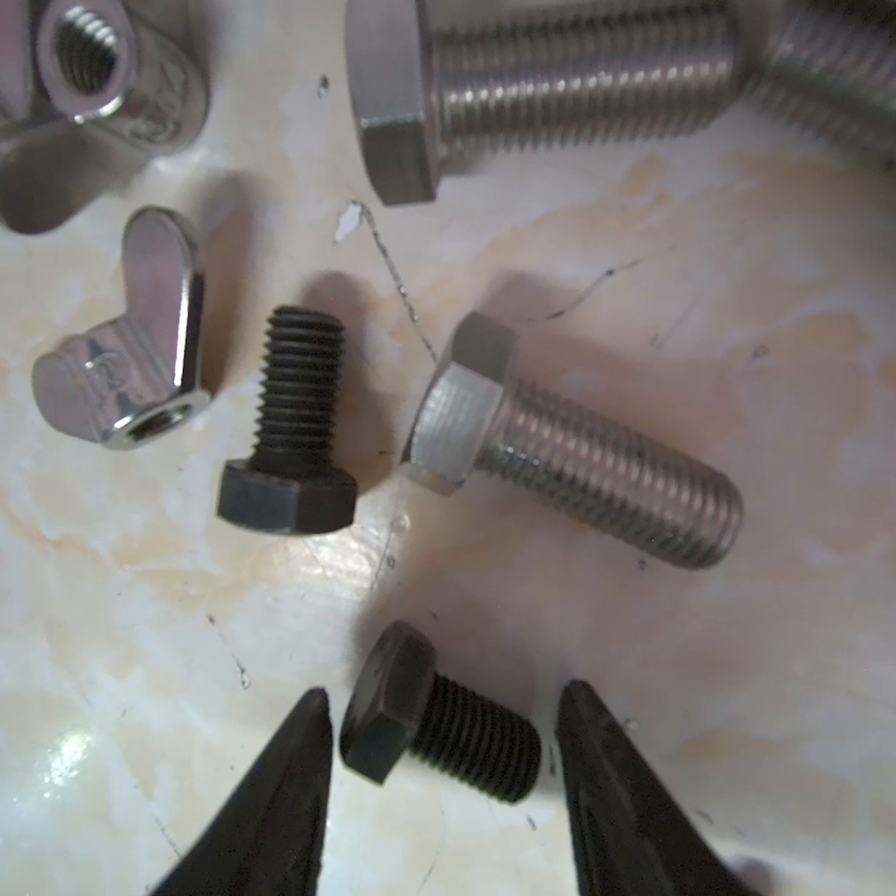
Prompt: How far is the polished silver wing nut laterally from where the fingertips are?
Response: About 5.5 cm left.

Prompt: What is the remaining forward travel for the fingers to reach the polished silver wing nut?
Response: It's 1.7 cm.

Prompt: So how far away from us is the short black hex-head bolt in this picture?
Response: About 9.1 cm.

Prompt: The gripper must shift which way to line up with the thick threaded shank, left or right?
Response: right

